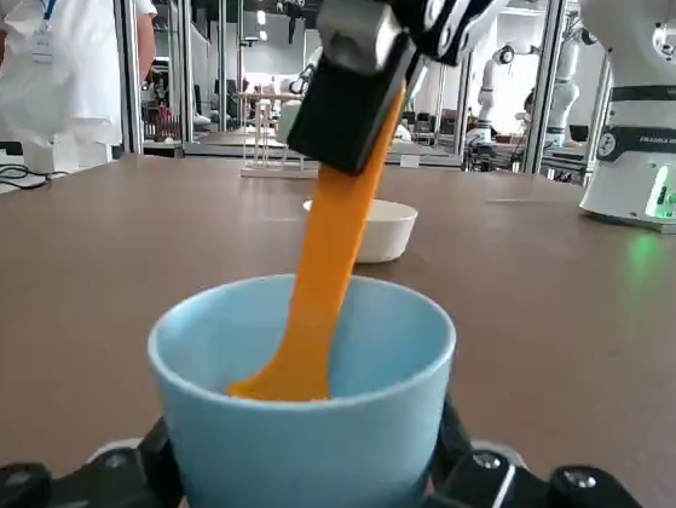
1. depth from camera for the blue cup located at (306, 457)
8.9 centimetres.
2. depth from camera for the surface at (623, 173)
72.1 centimetres.
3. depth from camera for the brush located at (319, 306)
13.8 centimetres.
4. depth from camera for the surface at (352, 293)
15.1 centimetres.
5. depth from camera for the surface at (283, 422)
8.7 centimetres.
